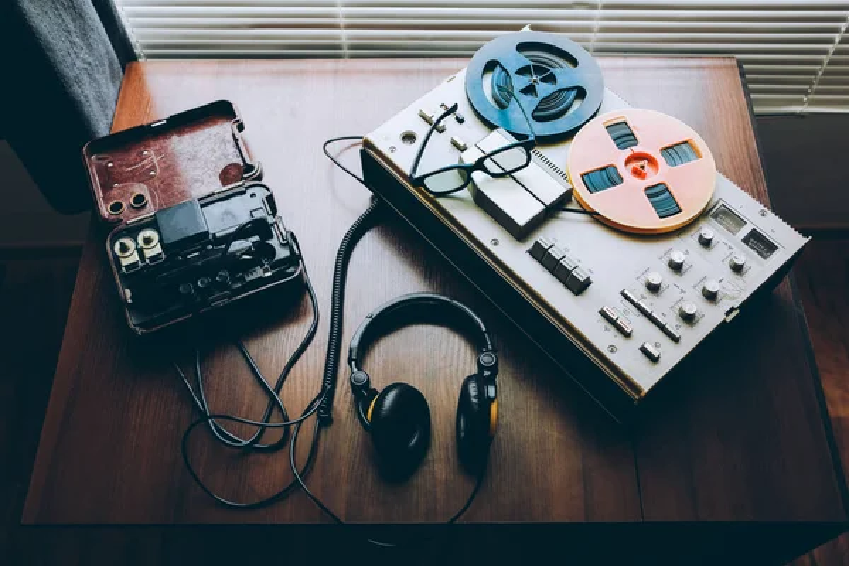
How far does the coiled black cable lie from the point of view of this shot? about 1.53 m
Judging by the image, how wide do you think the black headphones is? about 0.17 m
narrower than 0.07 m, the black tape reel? nope
